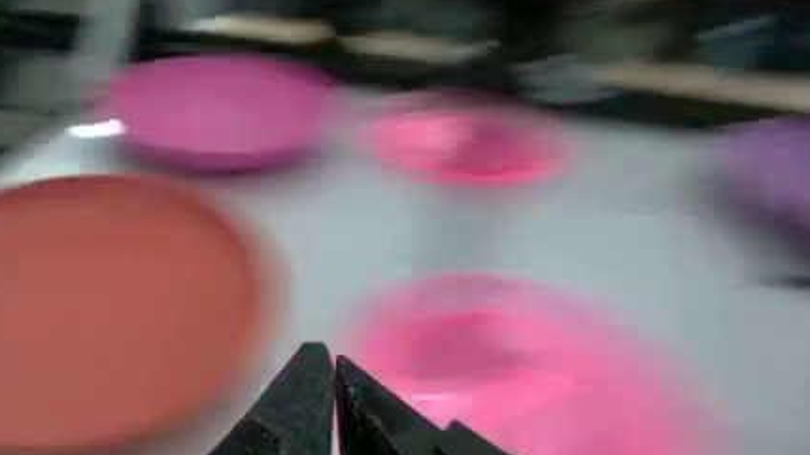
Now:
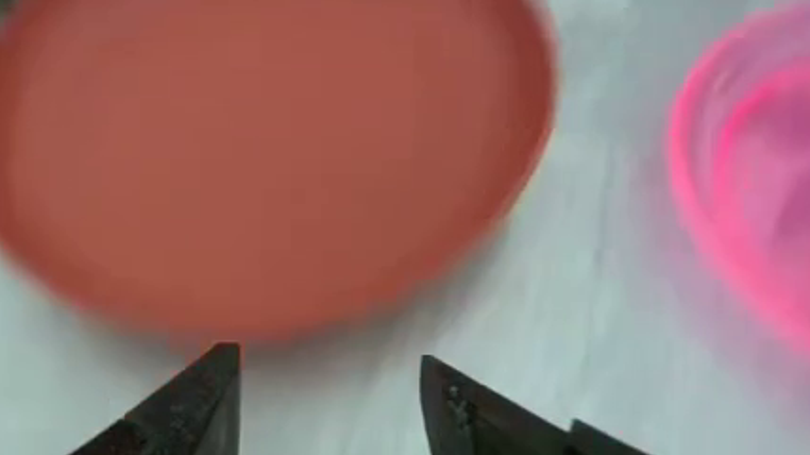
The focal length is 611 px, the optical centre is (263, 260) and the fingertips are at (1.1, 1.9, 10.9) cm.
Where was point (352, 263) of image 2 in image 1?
[139, 399]
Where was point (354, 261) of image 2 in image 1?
[140, 398]
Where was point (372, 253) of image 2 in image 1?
[155, 394]
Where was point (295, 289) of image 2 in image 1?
[94, 418]
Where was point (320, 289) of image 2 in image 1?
[112, 416]
